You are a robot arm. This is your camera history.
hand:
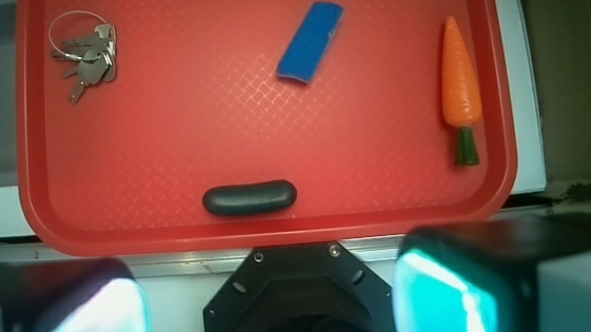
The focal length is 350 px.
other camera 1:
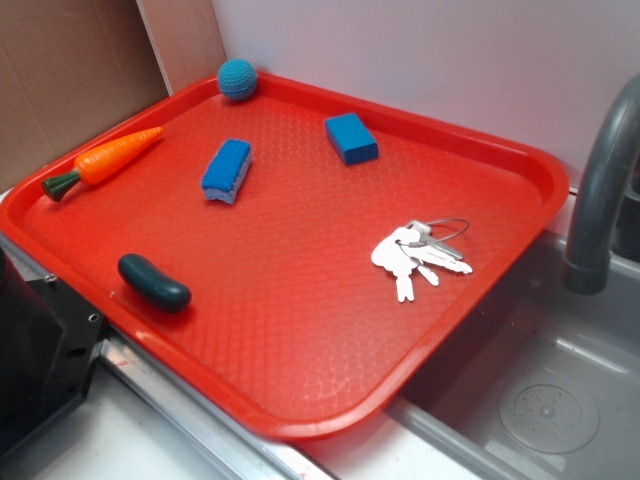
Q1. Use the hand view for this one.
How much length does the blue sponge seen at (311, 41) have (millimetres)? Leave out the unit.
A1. 70

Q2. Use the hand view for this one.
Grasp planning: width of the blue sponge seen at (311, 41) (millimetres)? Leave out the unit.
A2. 29

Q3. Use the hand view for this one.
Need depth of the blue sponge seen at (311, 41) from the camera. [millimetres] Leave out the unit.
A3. 284

